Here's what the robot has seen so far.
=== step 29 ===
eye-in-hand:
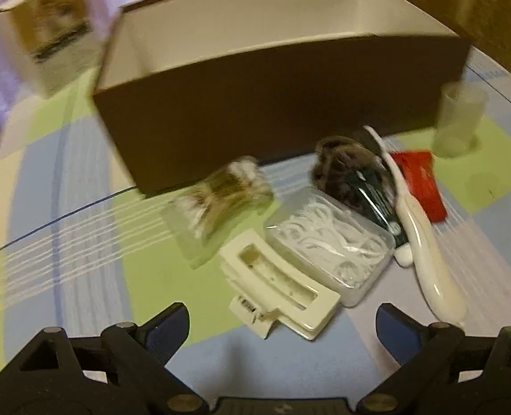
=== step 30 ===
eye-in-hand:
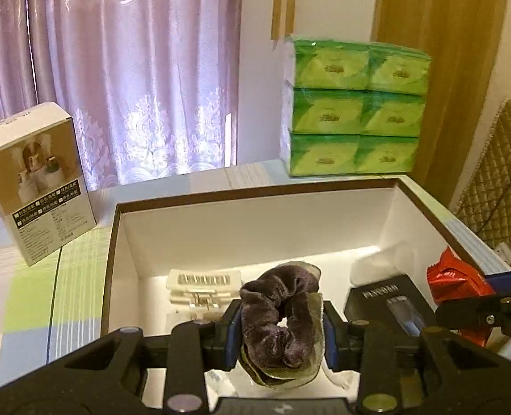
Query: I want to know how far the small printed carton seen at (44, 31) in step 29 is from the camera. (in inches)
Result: Maybe 15.2 inches.
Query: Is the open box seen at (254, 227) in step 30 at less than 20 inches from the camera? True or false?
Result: True
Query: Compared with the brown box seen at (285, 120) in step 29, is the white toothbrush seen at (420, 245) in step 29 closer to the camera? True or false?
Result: True
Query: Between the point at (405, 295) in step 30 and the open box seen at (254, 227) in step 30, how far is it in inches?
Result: Estimated: 7.5 inches.
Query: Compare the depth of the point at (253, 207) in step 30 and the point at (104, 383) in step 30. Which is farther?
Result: The point at (253, 207) in step 30 is deeper.
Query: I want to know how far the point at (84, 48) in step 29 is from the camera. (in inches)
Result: It's roughly 18.5 inches from the lens.
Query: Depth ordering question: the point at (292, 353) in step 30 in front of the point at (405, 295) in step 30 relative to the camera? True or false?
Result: True
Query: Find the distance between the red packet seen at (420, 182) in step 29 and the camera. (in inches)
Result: 9.7 inches, roughly.
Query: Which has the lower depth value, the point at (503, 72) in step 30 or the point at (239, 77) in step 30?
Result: Going with the point at (503, 72) in step 30.
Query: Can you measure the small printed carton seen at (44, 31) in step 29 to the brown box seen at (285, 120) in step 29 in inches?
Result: Roughly 16.8 inches.
